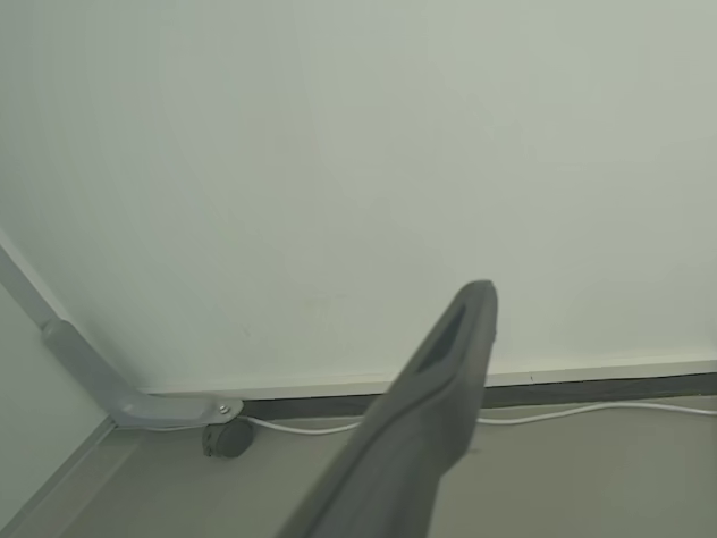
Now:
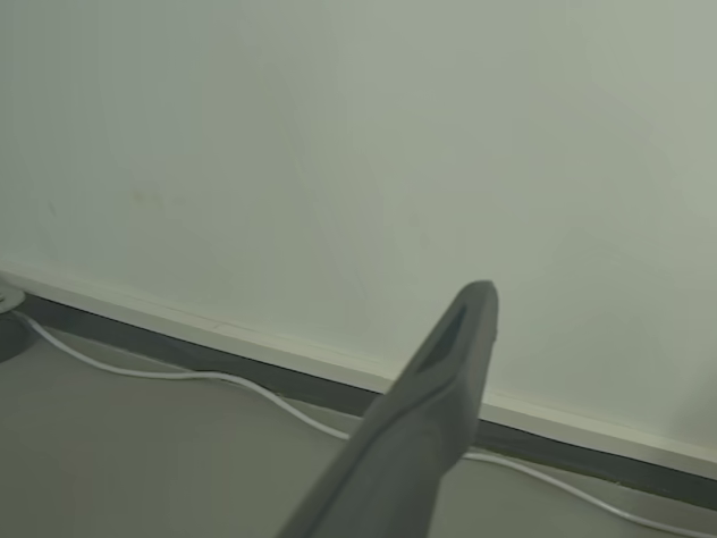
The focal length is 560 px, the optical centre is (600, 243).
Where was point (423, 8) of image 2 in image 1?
[473, 124]
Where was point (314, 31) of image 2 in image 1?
[407, 159]
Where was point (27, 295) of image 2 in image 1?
[244, 401]
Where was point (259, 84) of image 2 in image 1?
[378, 204]
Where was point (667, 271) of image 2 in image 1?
[683, 236]
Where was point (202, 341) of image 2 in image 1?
[379, 390]
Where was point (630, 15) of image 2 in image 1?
[604, 87]
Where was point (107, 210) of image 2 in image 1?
[289, 321]
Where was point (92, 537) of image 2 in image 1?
hidden
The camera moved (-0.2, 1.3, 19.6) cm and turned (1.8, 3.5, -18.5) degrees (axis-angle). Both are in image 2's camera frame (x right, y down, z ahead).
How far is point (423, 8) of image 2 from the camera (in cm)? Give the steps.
Match in image 1: (473, 124)
Lens distortion: small
With the camera's turn undone = (473, 124) rotated by (-1.8, -3.5, 18.5) degrees = (480, 101)
Parallax in y = 101 - 8 = 93 px
Pixels from centre = 101 - 243 = -142 px
Depth = (focal length * move down - pixels from centre * move ahead) / parallax = (560 * 1.3 - (-142) * 19.6) / 93 = (728 - (-2783.2)) / 93 = 3511.2 / 93 = 37.8 cm
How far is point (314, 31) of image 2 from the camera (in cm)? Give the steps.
Match in image 1: (407, 159)
Lens distortion: small
With the camera's turn undone = (407, 159) rotated by (-1.8, -3.5, 18.5) degrees = (405, 112)
Parallax in x = 405 - 314 = 91 px
Pixels from centre = 405 - 600 = -195 px
Depth = (focal length * move right - pixels from centre * move ahead) / parallax = (560 * (-0.2) - (-195) * 19.6) / 91 = (-112 - (-3822)) / 91 = 3710 / 91 = 40.8 cm
